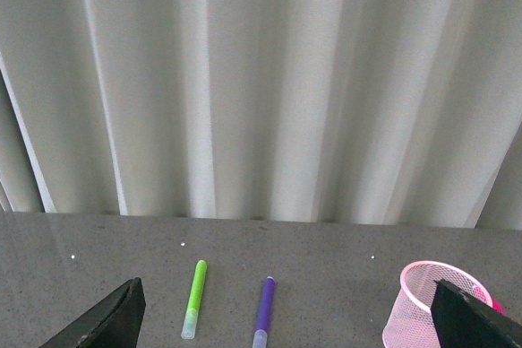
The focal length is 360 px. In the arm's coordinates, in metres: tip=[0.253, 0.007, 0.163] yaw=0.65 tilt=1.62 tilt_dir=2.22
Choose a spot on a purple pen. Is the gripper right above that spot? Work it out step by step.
Purple pen: at (262, 318)
Where the gripper would land: below the image
Error right in the image ~ 0.013 m
Error up in the image ~ 0.262 m
Image right, in the arm's axes = (cos(yaw), sin(yaw)) = (cos(0.65), sin(0.65)) = (0.796, 0.605)
Image up, in the arm's axes = (-sin(yaw), cos(yaw)) = (-0.605, 0.796)
Move = error right * image right + error up * image up = 0.013 * (0.796, 0.605) + 0.262 * (-0.605, 0.796) = (-0.148, 0.216) m
New position = tip + move = (0.253, 0.007) + (-0.148, 0.216) = (0.105, 0.223) m
Distance to move = sqrt((-0.148)**2 + 0.216**2) = 0.262 m
Lined up (within 0.02 m)? 0.262 >= 0.02, so no
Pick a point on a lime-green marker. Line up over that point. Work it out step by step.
Lime-green marker: at (193, 299)
Where the gripper would land: below the image
Error right in the image ~ -0.077 m
Error up in the image ~ 0.287 m
Image right, in the arm's axes = (cos(yaw), sin(yaw)) = (cos(0.65), sin(0.65)) = (0.796, 0.605)
Image up, in the arm's axes = (-sin(yaw), cos(yaw)) = (-0.605, 0.796)
Move = error right * image right + error up * image up = -0.077 * (0.796, 0.605) + 0.287 * (-0.605, 0.796) = (-0.235, 0.182) m
New position = tip + move = (0.253, 0.007) + (-0.235, 0.182) = (0.018, 0.189) m
Distance to move = sqrt((-0.235)**2 + 0.182**2) = 0.297 m
Lined up before the move (within 0.02 m)? 0.297 >= 0.02, so no
